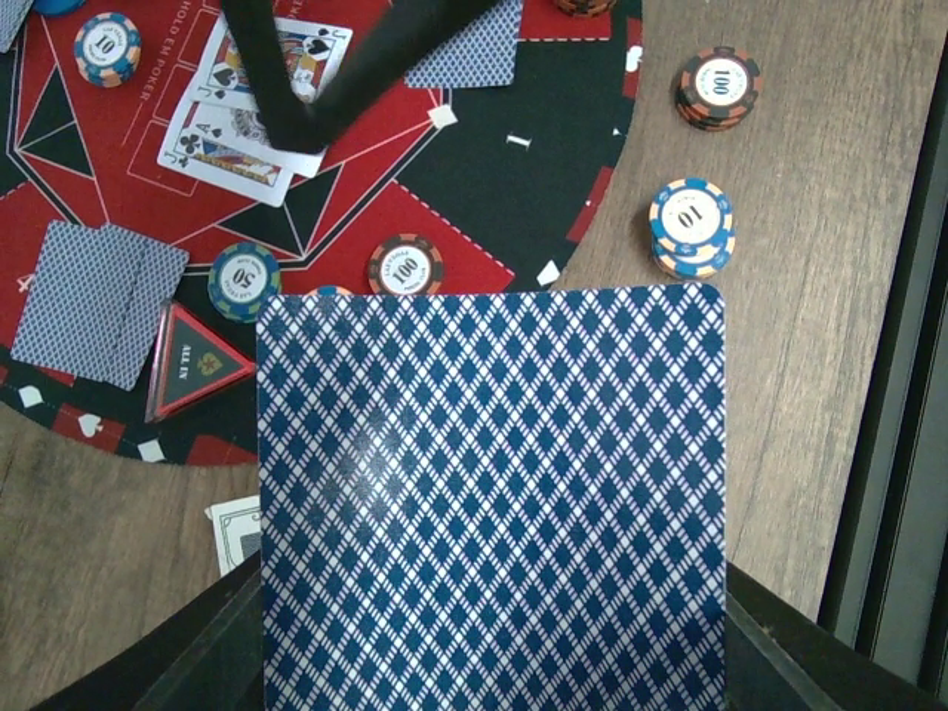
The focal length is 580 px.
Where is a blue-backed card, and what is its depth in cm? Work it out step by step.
Position in the image: (489, 474)
Edge pixels: (262, 500), (725, 496)
Apparent span = sqrt((725 - 262)**2 + (500 - 496)**2) = 463 px
Real span ~ 5.8 cm
Depth = focal length * real span / apparent span = 580 * 5.8 / 463 = 7.3 cm
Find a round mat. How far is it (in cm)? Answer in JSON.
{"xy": [489, 194], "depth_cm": 31.4}
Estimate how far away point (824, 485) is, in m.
0.282
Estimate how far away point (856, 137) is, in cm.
29.8
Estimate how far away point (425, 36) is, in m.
0.118
